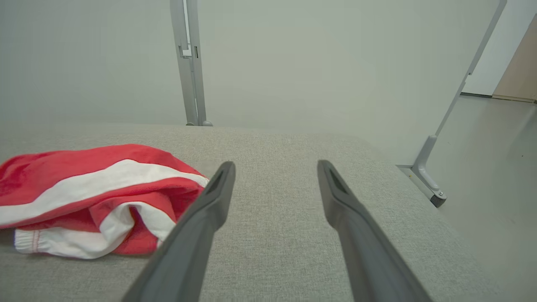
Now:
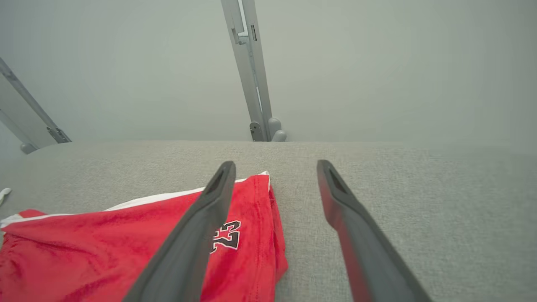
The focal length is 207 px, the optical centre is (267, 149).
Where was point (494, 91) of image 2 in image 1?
[348, 110]
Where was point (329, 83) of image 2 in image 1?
[250, 97]
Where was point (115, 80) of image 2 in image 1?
[50, 74]
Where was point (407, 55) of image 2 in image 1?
[298, 83]
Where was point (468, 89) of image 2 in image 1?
[334, 108]
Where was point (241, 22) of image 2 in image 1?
[186, 42]
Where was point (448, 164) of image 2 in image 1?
[312, 135]
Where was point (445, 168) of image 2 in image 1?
[310, 136]
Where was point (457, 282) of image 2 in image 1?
[306, 171]
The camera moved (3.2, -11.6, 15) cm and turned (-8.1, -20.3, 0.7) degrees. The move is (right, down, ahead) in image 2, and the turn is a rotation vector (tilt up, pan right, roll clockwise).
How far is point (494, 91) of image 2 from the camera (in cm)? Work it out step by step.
Match in image 1: (348, 110)
Lens distortion: too large to triangulate
Depth by eye: about 44.0 cm
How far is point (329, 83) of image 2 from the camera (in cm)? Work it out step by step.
Match in image 1: (250, 97)
Lens distortion: small
Without the rotation = (250, 97) rotated by (8.1, 20.3, -0.7) degrees = (325, 62)
Shift in y = 62 - 83 = -21 px
Pixels from centre = 62 - 149 = -87 px
Depth = (focal length * move down - pixels from centre * move ahead) / shift = (207 * (-11.6) - (-87) * 15) / (-21) = (-2401.2 - (-1305)) / (-21) = -1096.2 / (-21) = 52.2 cm
